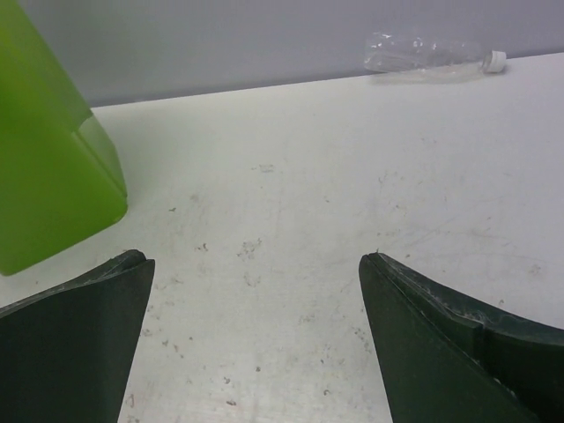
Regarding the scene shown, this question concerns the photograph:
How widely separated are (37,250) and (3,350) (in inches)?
23.58

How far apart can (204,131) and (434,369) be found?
0.643 metres

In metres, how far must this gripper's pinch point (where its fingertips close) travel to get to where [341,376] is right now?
0.308

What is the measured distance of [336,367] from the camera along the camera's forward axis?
0.411m

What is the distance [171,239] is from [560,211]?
0.502m

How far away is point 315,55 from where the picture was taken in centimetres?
66.9

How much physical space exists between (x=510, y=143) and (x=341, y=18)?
1.033 ft

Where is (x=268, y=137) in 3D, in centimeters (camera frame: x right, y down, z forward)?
(-2.4, -12.5, 64.1)

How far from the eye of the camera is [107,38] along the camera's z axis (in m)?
0.677

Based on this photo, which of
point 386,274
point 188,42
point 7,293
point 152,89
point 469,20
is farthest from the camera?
point 152,89

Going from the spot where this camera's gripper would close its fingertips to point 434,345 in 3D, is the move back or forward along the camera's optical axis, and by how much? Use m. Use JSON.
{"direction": "back", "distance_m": 0.060}

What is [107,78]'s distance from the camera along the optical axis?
75.0cm

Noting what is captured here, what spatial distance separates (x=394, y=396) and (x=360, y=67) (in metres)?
0.650

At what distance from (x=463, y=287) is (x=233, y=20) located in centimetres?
52.9

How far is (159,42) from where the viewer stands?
26.58 inches

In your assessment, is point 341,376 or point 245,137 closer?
point 341,376

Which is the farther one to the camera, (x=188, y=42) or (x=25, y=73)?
(x=188, y=42)

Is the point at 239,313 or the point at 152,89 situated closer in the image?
the point at 239,313

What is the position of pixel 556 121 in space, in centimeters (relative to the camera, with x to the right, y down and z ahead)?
(37.9, -12.5, 54.4)

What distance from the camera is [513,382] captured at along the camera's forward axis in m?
0.062

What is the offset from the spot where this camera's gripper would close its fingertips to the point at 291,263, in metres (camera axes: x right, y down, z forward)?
(0.022, 0.049, 0.345)

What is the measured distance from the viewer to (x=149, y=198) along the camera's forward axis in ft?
2.005

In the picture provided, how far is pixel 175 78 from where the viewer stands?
737 mm

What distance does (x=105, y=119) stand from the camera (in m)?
0.768

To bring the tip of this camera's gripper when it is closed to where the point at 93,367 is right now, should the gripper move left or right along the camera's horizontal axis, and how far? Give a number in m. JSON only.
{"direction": "left", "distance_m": 0.038}

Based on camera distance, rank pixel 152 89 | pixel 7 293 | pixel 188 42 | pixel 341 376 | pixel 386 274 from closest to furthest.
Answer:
pixel 386 274 < pixel 341 376 < pixel 7 293 < pixel 188 42 < pixel 152 89

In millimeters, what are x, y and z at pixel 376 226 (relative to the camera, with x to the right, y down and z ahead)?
(122, 19, 502)
